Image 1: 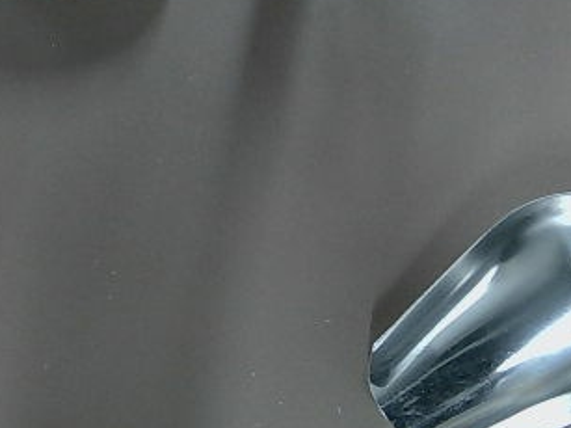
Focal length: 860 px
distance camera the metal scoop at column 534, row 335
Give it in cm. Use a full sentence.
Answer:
The metal scoop at column 534, row 335 appears at a camera distance of 38.7 centimeters.
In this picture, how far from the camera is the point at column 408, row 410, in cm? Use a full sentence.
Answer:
Looking through the camera, the point at column 408, row 410 is about 39.6 centimeters away.
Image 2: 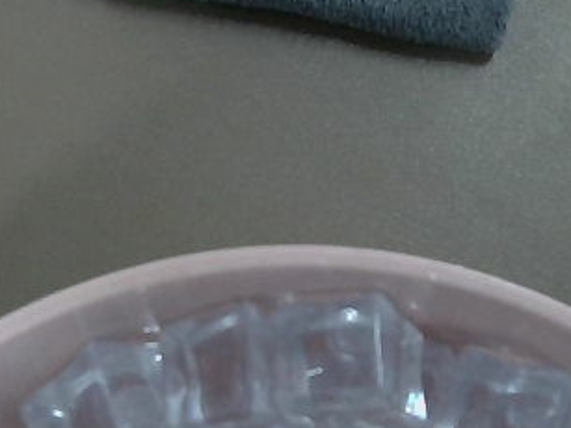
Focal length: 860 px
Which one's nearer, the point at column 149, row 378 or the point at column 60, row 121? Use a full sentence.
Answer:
Between the point at column 149, row 378 and the point at column 60, row 121, the one closer to the camera is the point at column 149, row 378.
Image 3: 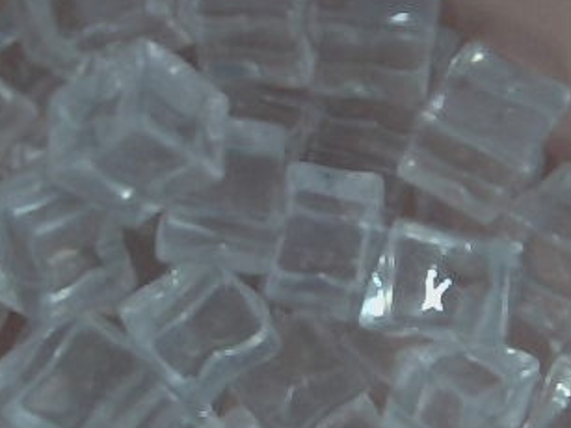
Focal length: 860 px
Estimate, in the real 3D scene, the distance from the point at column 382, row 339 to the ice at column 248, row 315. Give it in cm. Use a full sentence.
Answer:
Between the point at column 382, row 339 and the ice at column 248, row 315, the distance is 2.7 centimeters.
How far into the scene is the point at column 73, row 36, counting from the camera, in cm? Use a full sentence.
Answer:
The point at column 73, row 36 has a depth from the camera of 14.2 centimeters.
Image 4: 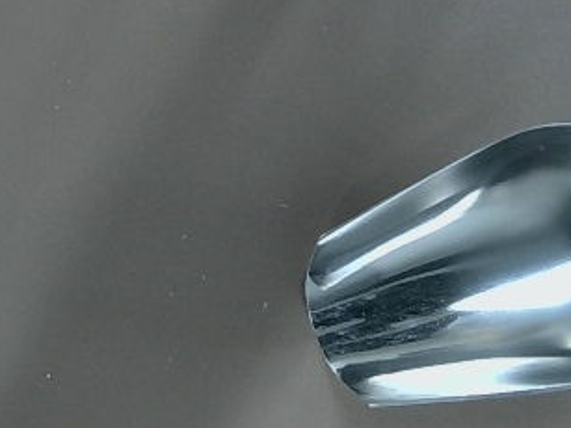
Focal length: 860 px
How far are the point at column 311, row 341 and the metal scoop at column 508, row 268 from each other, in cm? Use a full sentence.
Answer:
From the point at column 311, row 341 to the metal scoop at column 508, row 268 it is 8.4 centimeters.
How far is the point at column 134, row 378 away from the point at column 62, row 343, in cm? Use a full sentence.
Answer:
The segment joining the point at column 134, row 378 and the point at column 62, row 343 has a length of 3.4 centimeters.
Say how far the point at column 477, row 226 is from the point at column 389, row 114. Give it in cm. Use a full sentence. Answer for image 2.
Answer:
The vector from the point at column 477, row 226 to the point at column 389, row 114 has a length of 4.1 centimeters.
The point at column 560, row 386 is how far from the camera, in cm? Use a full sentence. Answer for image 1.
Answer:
The camera sees the point at column 560, row 386 at a depth of 38.5 centimeters.
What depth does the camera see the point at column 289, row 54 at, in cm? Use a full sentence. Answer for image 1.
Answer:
The point at column 289, row 54 appears at a camera distance of 42.5 centimeters.
